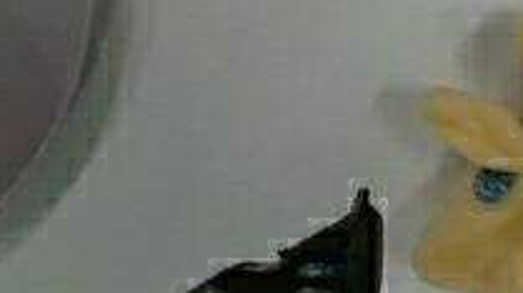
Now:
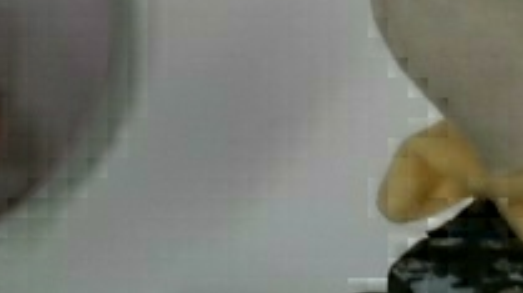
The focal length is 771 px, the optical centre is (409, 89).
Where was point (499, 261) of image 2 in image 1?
on the gripper
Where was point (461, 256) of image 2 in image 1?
on the gripper
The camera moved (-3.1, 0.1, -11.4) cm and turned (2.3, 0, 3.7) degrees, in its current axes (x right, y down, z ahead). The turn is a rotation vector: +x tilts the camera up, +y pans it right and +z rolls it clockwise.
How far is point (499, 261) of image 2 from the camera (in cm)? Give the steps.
In image 1: it moves with the camera, so can't triangulate
Depth by eye ~ 12.8 cm
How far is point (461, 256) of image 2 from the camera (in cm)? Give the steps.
In image 1: it moves with the camera, so can't triangulate
Depth by eye ~ 14.6 cm
